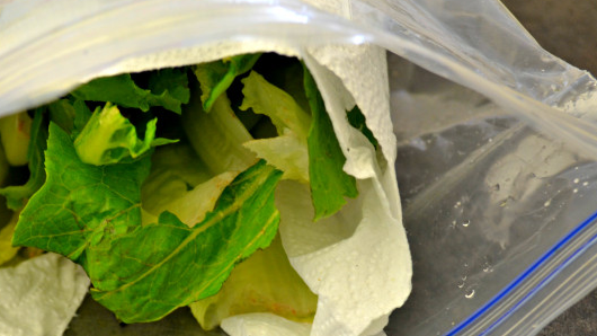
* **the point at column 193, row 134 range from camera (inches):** 15.5
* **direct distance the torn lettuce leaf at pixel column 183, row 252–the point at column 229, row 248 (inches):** 0.5
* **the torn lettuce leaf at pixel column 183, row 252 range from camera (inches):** 14.5
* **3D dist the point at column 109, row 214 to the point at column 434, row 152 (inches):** 4.0
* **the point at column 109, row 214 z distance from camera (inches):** 14.4
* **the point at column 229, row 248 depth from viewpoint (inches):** 14.6
